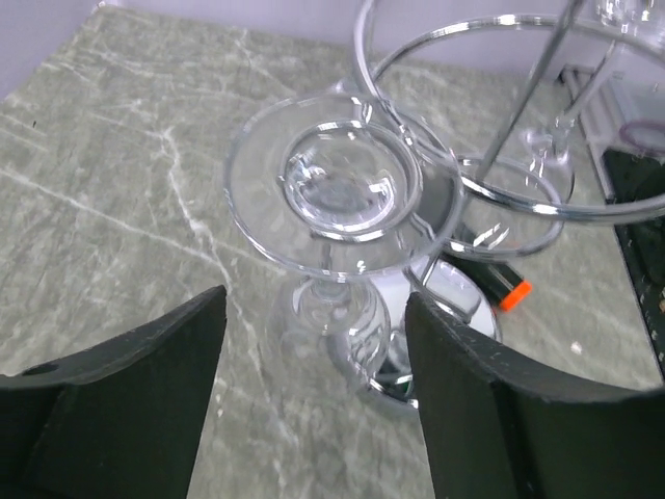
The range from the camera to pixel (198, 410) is 0.119 m.
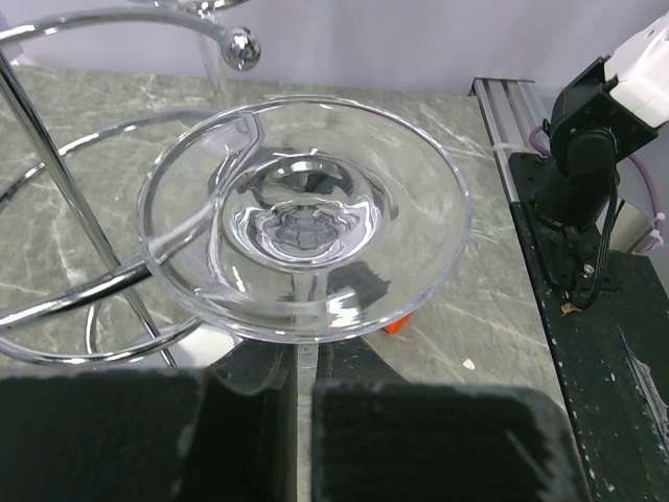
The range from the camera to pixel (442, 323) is 0.362 m.
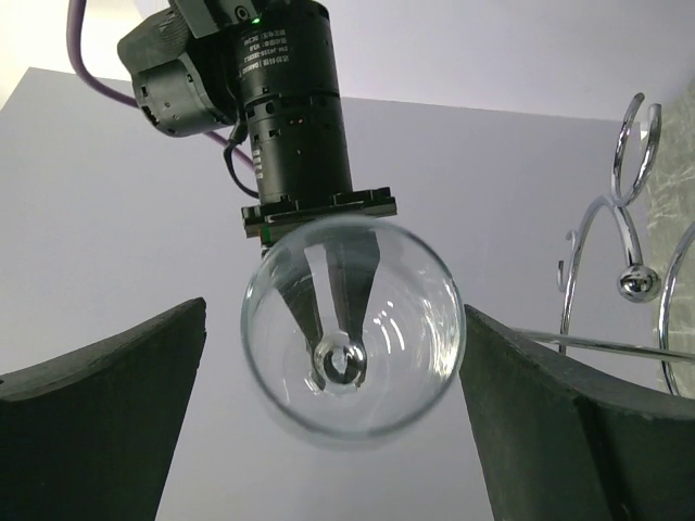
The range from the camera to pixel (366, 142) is 0.773 m.
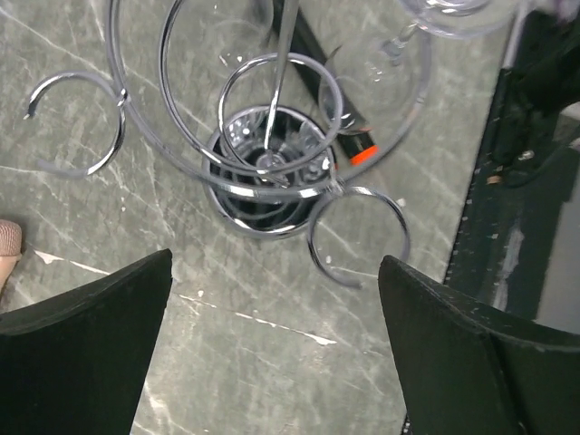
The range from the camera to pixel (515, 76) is 0.422 m.
